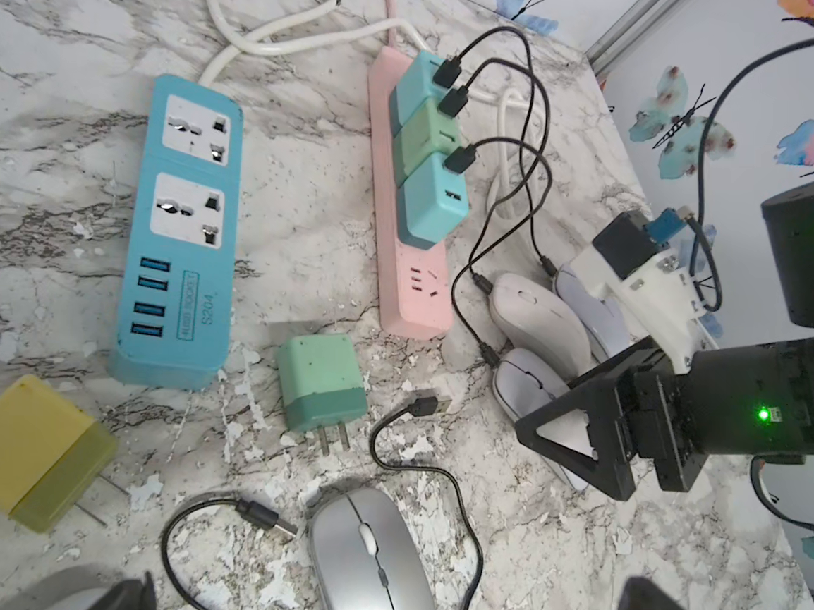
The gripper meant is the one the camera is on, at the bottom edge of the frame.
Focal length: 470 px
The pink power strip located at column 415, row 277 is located 23.9cm from the end effector's fingertips.
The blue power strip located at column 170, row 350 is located 15.7cm from the end effector's fingertips.
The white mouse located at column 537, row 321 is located 31.1cm from the end effector's fingertips.
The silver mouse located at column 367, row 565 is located 15.8cm from the end effector's fingertips.
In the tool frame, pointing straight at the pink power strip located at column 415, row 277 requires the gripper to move down.
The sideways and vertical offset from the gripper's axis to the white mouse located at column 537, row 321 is 12.7cm right and 7.7cm down.
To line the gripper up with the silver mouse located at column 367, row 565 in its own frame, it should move 0.5cm left and 12.1cm down.
